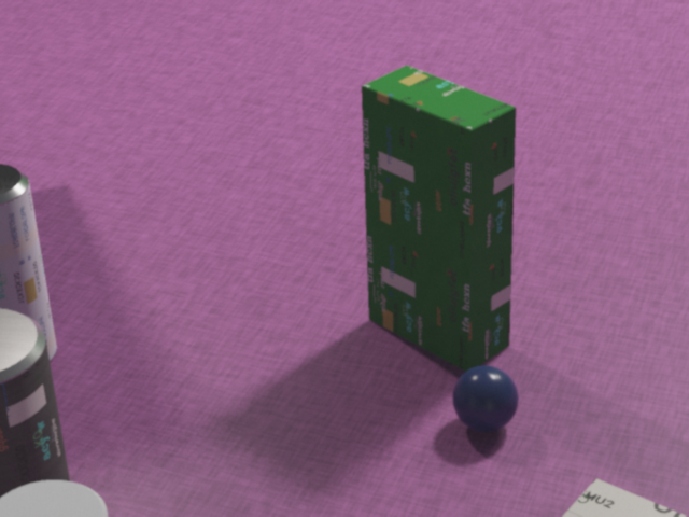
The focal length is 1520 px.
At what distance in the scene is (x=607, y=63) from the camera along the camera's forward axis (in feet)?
4.440

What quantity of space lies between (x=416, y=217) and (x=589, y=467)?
0.187 metres

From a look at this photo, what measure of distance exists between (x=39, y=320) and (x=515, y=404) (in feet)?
1.009

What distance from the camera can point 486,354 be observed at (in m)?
0.975

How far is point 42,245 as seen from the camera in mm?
1122

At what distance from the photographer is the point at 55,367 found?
0.990 m

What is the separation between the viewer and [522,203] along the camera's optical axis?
114.9cm

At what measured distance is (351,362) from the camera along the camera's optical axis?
3.226 ft

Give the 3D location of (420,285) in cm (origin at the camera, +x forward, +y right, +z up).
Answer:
(96.8, 4.8, -1.8)

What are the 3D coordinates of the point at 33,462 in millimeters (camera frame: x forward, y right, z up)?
(837, -172, -113)

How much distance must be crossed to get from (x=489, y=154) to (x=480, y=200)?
29mm

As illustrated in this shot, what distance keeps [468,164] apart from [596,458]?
7.43 inches

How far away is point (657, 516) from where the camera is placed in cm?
59.5

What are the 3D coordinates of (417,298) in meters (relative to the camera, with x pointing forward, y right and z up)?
(0.976, 0.047, -0.026)

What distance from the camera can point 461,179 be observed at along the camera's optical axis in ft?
2.949

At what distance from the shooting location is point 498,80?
1331 mm
